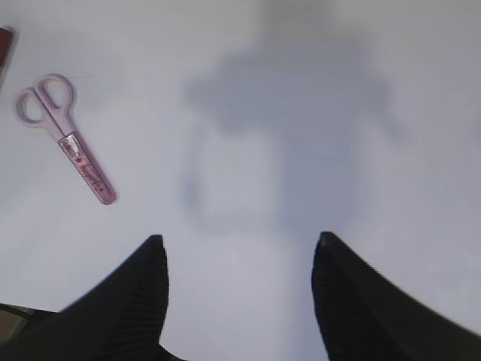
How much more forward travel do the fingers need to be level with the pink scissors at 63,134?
around 0.208 m
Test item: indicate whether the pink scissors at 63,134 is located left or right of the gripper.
left
